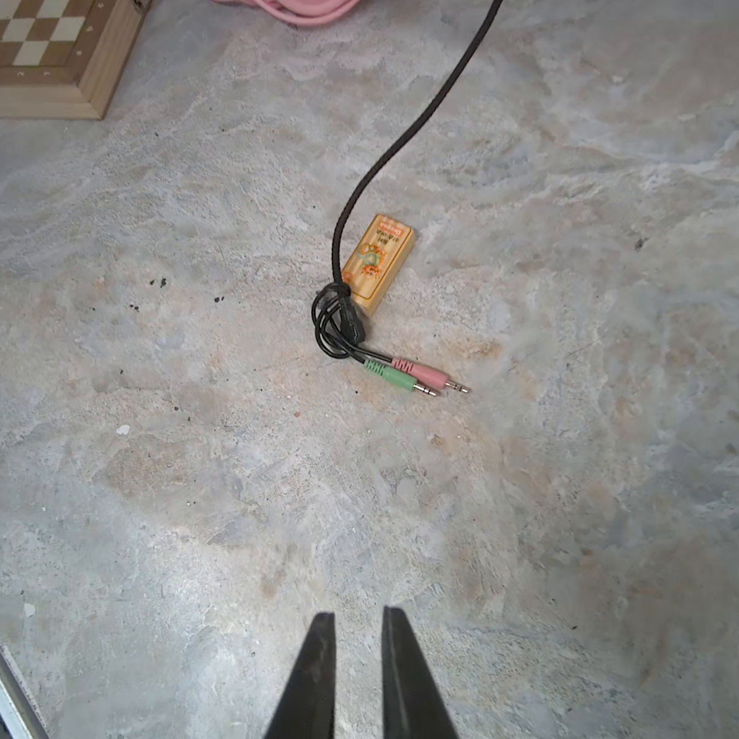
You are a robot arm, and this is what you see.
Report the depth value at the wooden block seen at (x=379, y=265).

0.265 meters

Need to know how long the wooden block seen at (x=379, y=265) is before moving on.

0.059 meters

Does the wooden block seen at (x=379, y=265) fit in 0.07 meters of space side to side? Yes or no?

yes

